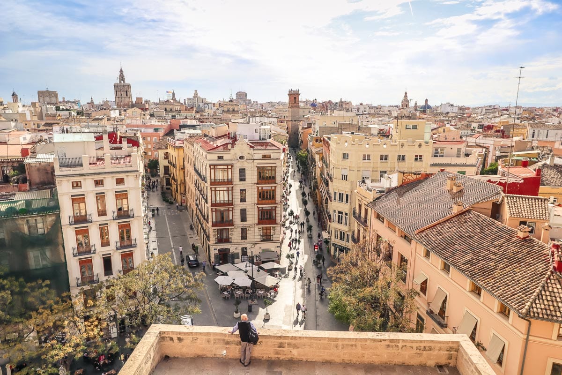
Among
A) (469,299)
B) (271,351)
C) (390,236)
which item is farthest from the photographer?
(390,236)

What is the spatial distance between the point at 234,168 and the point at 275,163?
4.38 m

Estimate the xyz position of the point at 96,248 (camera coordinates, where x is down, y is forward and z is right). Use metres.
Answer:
(4.81, 29.97, -14.55)

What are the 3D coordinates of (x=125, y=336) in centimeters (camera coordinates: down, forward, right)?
(1188, 3031, -1240)

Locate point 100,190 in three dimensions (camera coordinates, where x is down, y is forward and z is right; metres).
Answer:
(0.20, 29.58, -13.99)

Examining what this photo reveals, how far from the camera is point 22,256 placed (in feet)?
87.9

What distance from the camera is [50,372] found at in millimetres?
22812

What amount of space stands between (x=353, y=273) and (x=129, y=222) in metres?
18.3

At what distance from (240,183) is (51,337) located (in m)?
21.3

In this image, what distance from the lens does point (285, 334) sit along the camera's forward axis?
10.8 metres

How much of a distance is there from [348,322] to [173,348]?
19491mm

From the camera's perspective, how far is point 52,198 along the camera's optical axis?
1114 inches

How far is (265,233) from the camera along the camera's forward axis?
43000 millimetres

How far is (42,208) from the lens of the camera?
2762cm

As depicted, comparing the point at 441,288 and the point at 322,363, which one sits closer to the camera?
the point at 322,363

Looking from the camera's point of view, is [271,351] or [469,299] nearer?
[271,351]

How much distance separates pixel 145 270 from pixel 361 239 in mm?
18183

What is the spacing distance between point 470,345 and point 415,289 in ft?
45.7

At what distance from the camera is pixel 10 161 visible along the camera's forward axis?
32781 millimetres

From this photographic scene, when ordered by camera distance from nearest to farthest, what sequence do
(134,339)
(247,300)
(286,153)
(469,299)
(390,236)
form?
(469,299), (134,339), (390,236), (247,300), (286,153)

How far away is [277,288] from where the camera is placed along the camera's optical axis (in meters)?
37.9

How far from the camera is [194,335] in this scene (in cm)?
1074

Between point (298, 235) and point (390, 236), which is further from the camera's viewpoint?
point (298, 235)
